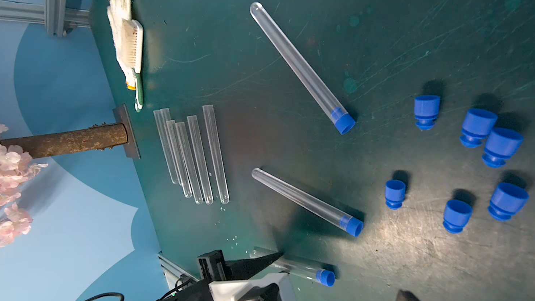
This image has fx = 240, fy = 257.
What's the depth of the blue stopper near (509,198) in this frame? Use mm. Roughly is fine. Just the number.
145
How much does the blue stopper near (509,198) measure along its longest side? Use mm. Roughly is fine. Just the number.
22
